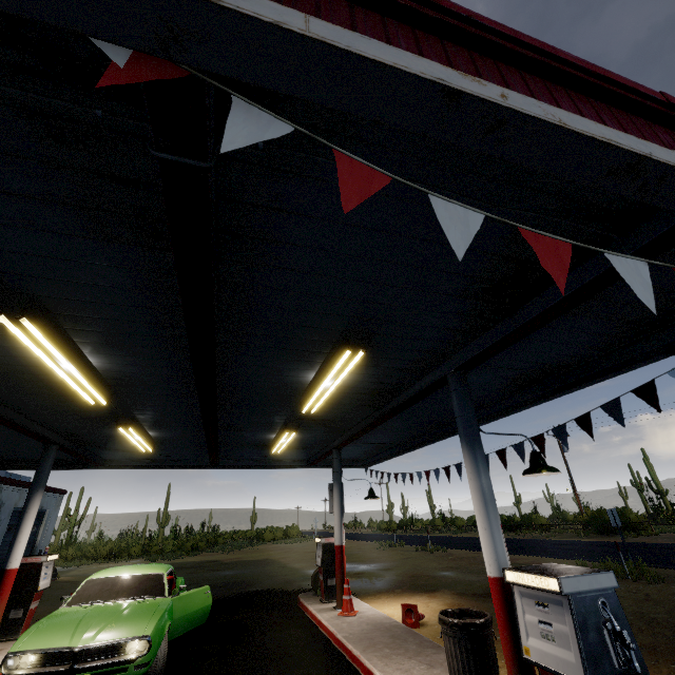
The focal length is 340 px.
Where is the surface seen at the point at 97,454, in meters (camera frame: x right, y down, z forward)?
(-7.55, 3.67, 10.62)

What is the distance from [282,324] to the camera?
158 inches

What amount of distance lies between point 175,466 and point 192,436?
13.5 feet

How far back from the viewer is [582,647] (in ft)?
8.72

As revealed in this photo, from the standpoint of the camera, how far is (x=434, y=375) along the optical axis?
17.8 ft

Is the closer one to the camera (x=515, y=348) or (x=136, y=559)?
(x=515, y=348)

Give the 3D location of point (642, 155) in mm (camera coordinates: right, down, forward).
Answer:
(1733, -1033, 1916)

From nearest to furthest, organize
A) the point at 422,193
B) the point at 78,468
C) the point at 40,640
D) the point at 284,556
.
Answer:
the point at 422,193, the point at 40,640, the point at 78,468, the point at 284,556

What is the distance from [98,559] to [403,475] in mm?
37131

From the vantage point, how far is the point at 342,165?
1512 millimetres

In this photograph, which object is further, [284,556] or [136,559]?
[136,559]

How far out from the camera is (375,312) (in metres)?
3.86

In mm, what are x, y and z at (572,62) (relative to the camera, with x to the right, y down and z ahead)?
(1437, -1682, 2066)

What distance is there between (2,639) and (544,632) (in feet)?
34.7

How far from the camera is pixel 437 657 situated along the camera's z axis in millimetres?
5422

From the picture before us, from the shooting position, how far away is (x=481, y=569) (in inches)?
533

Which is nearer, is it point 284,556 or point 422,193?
point 422,193

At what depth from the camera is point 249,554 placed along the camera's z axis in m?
30.4

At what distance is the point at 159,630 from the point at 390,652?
3.80 meters

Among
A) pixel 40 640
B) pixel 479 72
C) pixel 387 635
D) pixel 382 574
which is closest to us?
pixel 479 72

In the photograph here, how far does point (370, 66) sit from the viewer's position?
148 centimetres

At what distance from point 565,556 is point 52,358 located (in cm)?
1937

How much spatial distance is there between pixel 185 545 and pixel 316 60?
45.5m
